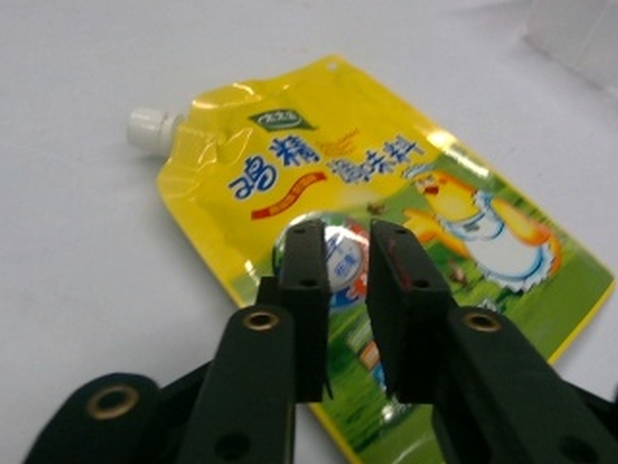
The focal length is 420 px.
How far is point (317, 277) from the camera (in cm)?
8.2
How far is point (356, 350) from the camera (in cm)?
14.5
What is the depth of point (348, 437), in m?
0.132
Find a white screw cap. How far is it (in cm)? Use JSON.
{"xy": [153, 124], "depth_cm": 20.2}
